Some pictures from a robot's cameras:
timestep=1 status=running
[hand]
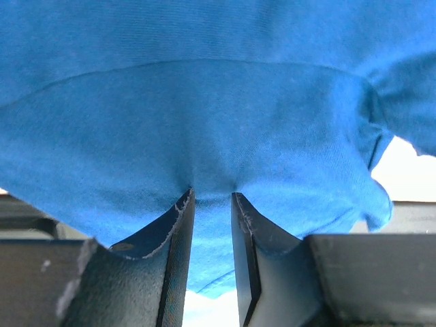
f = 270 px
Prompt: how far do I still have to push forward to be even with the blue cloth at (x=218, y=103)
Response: about 16 millimeters

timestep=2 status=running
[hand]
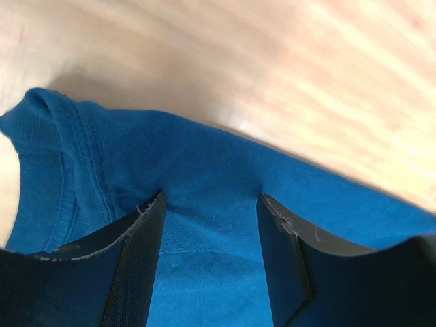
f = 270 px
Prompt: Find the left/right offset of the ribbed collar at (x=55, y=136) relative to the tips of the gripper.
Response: left: 71 millimeters

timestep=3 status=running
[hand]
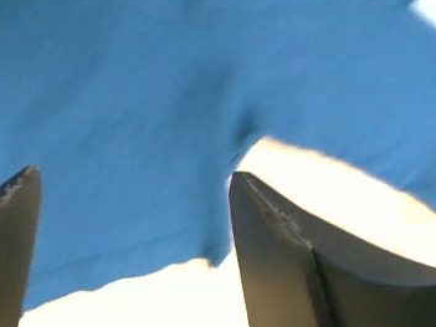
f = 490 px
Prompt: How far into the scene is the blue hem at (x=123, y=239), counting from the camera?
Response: about 288 millimeters

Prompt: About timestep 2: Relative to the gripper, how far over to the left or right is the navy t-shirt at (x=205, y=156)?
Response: left: 4 millimeters

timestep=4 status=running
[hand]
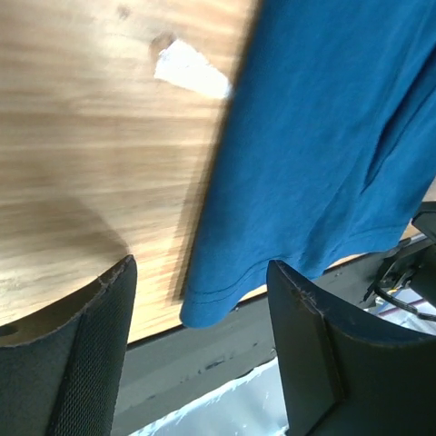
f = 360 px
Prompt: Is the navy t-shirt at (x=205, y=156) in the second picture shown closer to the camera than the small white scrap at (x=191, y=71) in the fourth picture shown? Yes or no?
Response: no

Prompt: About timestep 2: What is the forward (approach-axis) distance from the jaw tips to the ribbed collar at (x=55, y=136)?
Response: about 6 millimeters

